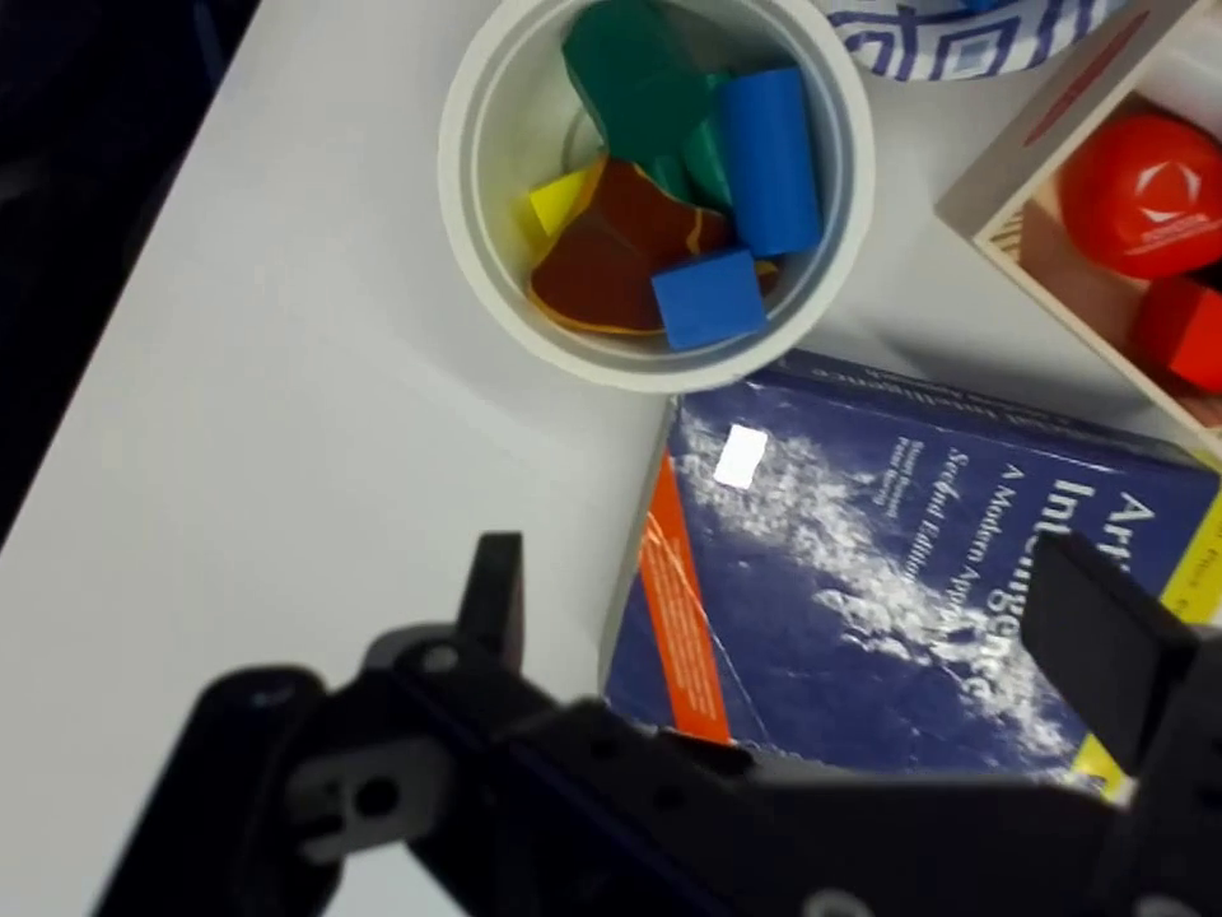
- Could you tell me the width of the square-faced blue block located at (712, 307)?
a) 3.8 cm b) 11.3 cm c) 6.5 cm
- a) 3.8 cm
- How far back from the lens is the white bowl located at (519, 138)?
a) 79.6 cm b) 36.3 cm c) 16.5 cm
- b) 36.3 cm
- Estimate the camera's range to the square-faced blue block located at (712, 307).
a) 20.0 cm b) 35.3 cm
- b) 35.3 cm
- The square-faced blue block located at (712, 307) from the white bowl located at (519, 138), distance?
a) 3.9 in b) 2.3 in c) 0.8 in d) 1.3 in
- a) 3.9 in
